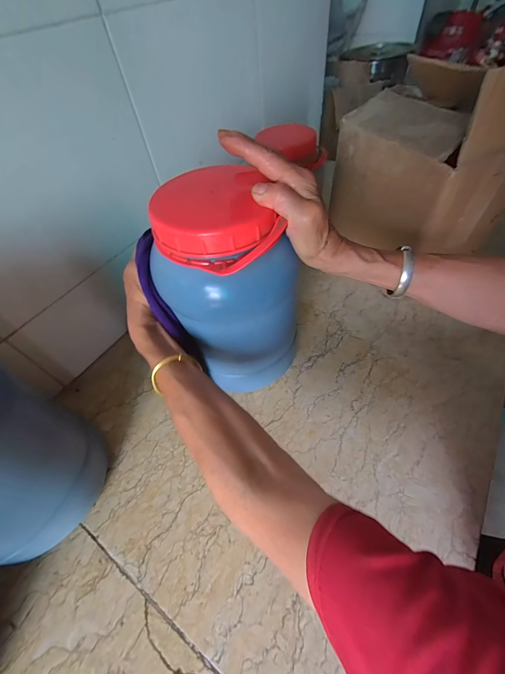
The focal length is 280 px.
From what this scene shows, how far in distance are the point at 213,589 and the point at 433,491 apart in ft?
0.921

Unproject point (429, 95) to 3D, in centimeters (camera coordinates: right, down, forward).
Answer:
(31.1, -42.3, 49.9)

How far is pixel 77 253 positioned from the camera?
54.0 centimetres

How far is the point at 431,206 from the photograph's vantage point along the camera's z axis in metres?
0.395

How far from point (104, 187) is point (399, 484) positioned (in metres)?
0.646

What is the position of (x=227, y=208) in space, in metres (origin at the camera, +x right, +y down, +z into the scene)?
(-0.023, -0.119, 0.263)

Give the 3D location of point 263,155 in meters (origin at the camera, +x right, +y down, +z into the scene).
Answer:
(0.010, -0.159, 0.249)

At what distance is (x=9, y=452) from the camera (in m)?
0.266

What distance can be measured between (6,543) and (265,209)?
0.409 metres

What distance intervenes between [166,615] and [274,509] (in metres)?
0.233

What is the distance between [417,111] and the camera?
41.8cm

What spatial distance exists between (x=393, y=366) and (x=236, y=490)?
0.348 meters

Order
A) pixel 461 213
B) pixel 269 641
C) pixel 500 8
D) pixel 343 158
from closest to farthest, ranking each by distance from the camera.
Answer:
1. pixel 269 641
2. pixel 461 213
3. pixel 343 158
4. pixel 500 8

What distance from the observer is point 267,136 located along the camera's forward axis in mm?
515

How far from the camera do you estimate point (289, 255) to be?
0.982ft

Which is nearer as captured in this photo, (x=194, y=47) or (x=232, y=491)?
(x=232, y=491)

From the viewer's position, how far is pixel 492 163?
36.0 centimetres

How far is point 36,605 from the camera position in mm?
317

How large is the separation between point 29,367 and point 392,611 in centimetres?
50.0

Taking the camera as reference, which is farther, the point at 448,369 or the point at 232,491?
the point at 448,369

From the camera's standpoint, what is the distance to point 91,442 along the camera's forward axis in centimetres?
38.0

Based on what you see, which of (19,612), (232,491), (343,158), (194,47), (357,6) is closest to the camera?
(232,491)

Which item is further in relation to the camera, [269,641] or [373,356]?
[373,356]
